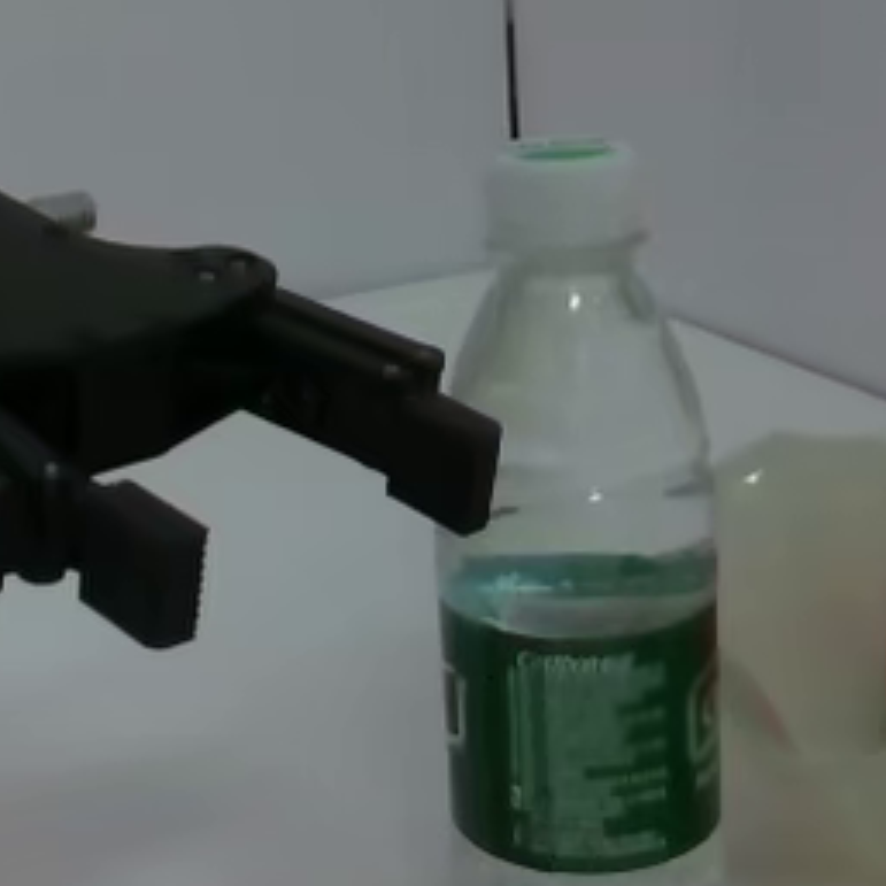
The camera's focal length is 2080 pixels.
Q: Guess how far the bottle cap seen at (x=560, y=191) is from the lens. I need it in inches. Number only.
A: 16.3
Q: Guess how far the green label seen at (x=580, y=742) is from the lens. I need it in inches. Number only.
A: 16.8
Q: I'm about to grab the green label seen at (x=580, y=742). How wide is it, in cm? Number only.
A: 5.6
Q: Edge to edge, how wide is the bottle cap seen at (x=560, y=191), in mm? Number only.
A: 29
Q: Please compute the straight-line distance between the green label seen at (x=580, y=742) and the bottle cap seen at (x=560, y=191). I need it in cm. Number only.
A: 11.3
